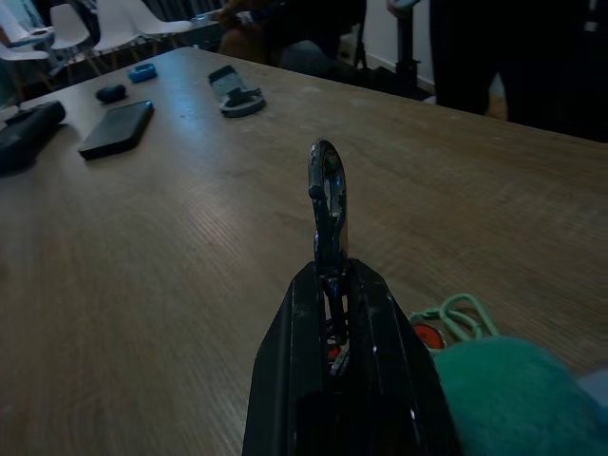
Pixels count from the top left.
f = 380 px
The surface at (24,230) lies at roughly 38.2 cm from the camera.
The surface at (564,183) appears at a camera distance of 28.3 cm.
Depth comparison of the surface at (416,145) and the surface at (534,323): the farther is the surface at (416,145).
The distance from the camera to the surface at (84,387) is 22.2 cm.
